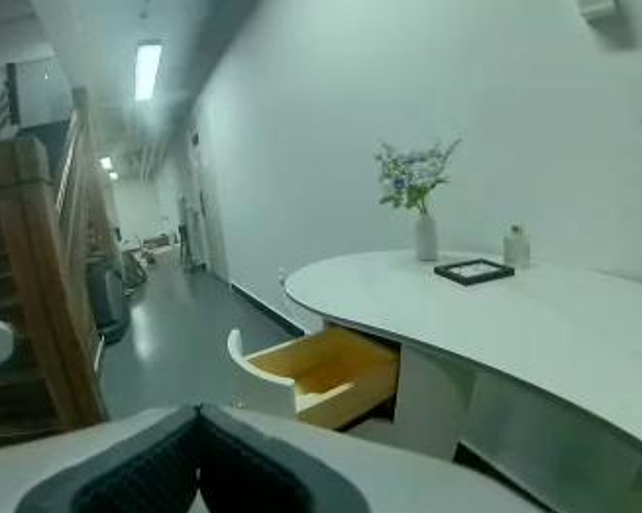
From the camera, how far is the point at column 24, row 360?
Close to 35 in.
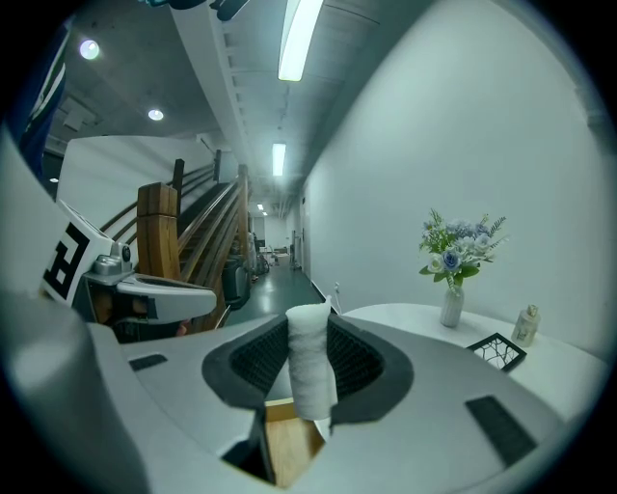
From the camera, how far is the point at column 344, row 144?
Close to 48 in.
